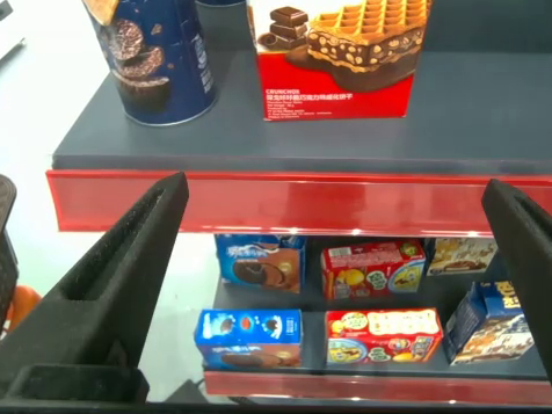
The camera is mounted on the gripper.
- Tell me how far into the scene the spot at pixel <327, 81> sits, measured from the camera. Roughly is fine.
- 23 centimetres
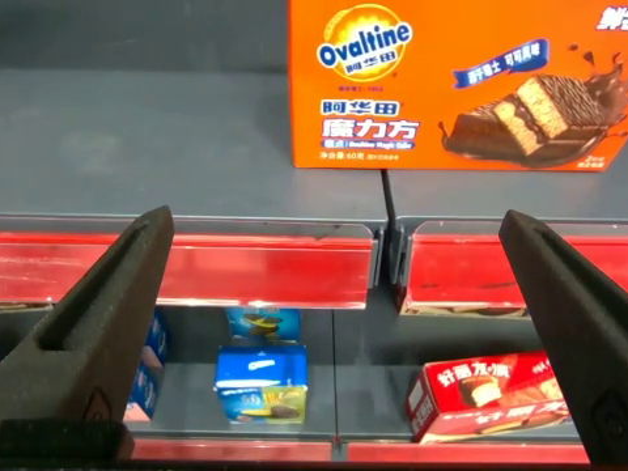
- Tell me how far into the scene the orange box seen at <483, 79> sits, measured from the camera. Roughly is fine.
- 20 centimetres
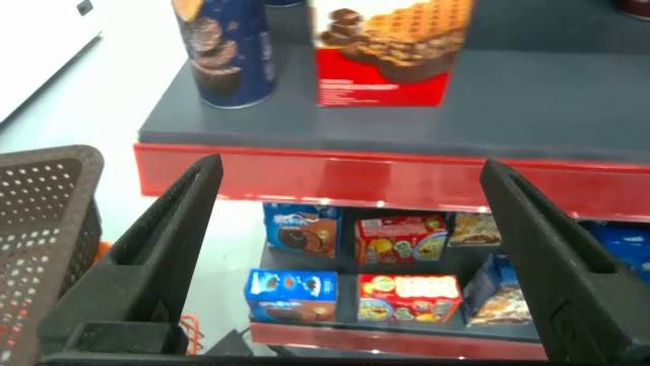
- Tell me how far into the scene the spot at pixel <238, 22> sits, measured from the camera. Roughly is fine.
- 22 centimetres
